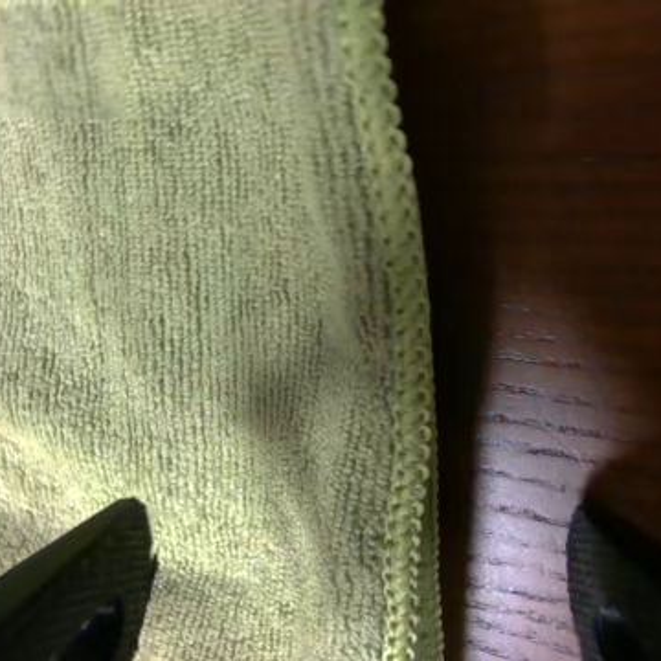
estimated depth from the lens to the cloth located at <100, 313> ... 11.8 cm
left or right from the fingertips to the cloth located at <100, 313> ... left
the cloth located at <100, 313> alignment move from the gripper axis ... left: 5.1 cm, up: 2.5 cm
